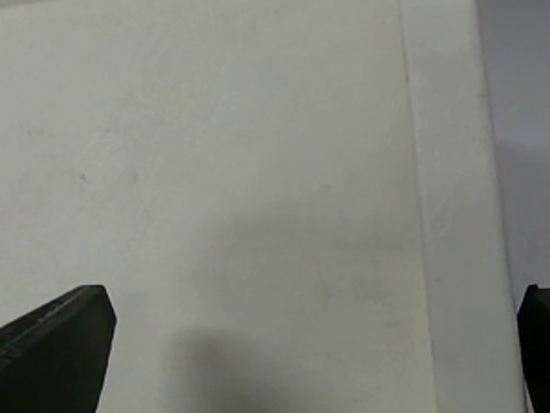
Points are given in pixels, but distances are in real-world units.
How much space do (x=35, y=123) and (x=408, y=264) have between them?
0.108 meters

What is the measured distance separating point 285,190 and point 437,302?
0.186ft

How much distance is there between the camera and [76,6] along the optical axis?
0.196 m

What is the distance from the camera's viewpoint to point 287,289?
165 mm

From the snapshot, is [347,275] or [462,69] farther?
[347,275]

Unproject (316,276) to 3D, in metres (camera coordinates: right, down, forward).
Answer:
(0.010, 0.016, 0.162)

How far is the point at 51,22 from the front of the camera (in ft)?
0.650

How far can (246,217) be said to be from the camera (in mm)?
171

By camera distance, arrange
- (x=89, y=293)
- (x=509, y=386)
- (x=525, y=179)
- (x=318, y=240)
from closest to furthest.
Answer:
1. (x=509, y=386)
2. (x=89, y=293)
3. (x=318, y=240)
4. (x=525, y=179)

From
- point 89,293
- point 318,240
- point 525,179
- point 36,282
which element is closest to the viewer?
point 89,293

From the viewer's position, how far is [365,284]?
0.157m

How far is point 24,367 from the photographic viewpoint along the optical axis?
0.110m

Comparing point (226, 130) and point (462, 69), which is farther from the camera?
point (226, 130)

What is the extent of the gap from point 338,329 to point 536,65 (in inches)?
11.34

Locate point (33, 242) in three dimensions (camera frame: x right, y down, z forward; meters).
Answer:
(-0.063, 0.009, 0.189)

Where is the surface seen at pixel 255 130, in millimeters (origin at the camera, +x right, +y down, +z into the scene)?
(-5, -18, 174)

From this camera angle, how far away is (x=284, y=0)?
6.96 inches

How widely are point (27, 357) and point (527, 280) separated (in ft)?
1.029

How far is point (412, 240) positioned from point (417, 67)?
4.1 cm

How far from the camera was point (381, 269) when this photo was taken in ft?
0.511

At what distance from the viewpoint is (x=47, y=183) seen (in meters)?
0.190

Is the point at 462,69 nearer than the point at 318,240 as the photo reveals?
Yes

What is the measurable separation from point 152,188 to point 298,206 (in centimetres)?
3.9
